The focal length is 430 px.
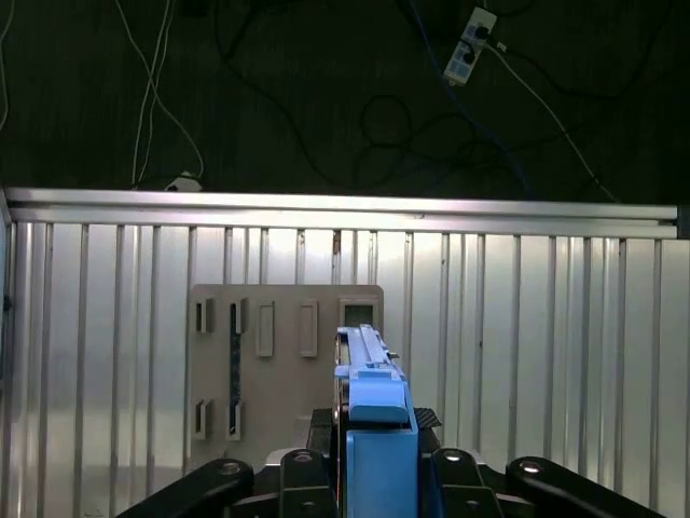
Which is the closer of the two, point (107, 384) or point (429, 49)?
point (107, 384)

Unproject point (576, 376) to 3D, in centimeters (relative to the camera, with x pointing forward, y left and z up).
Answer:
(46.9, -25.8, -12.4)

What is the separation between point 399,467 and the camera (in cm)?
12.5

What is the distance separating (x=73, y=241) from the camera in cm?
46.9

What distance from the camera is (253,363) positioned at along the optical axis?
46.1cm

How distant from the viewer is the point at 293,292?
0.462m

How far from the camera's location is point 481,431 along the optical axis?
1.534 feet

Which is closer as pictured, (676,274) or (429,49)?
(676,274)

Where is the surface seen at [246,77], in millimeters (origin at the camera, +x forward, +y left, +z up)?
(1317, 297, 576)

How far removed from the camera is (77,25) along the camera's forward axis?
1.329m

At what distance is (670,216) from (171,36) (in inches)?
55.02

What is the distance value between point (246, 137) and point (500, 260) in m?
1.043

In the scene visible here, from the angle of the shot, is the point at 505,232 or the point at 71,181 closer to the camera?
the point at 505,232

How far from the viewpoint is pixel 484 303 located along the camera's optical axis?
0.471 metres

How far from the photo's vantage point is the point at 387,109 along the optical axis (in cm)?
131.2

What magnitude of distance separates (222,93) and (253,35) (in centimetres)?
20.5

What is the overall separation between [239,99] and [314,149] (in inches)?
10.93
